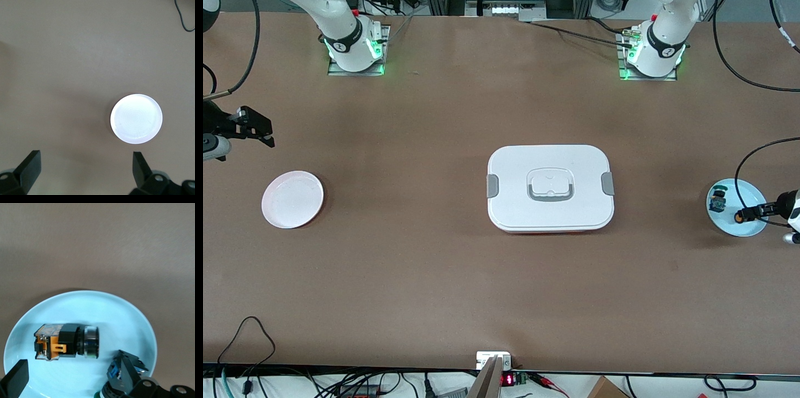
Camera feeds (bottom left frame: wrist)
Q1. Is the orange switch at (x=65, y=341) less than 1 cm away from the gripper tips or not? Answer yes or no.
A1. No

